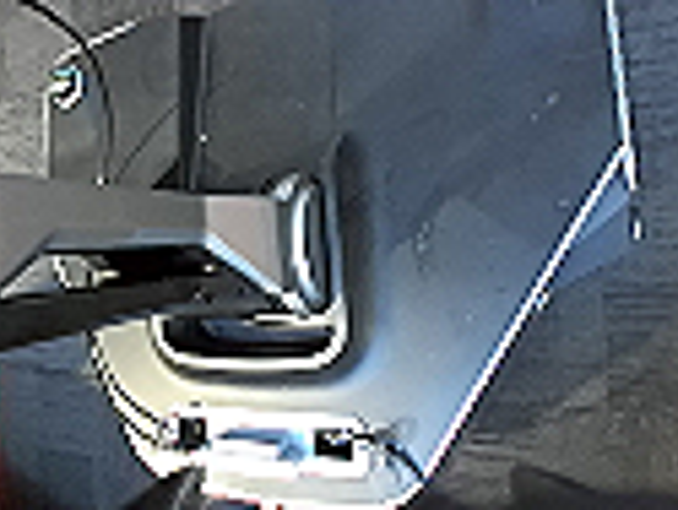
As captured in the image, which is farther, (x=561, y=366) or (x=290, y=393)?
(x=561, y=366)

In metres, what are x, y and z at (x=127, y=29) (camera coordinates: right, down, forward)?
(-0.272, -0.290, 0.581)

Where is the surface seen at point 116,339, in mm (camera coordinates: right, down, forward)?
(-267, 102, 540)

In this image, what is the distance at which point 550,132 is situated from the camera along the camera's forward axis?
41.2 cm

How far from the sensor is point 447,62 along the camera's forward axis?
1.457 ft

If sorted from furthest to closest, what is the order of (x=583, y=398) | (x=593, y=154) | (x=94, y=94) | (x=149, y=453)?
(x=583, y=398)
(x=94, y=94)
(x=149, y=453)
(x=593, y=154)

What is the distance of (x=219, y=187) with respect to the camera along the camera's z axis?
21.21 inches

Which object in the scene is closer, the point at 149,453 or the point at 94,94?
the point at 149,453

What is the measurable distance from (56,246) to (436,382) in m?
0.326

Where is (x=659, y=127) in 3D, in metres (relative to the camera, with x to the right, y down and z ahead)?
(0.390, -0.157, 0.635)

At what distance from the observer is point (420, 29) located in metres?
0.455

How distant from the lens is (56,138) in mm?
603

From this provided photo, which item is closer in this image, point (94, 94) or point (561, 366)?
point (94, 94)

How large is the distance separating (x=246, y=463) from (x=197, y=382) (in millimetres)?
104

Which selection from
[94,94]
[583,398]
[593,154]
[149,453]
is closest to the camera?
[593,154]

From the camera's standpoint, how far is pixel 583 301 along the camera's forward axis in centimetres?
68.1

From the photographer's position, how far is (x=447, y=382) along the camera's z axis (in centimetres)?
42.0

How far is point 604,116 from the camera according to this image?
0.401 m

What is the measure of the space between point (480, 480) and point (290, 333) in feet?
1.381

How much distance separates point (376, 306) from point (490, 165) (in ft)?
0.516

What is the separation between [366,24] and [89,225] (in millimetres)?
364

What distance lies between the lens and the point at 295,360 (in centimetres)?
44.1

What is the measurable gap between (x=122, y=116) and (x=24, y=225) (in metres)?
0.437
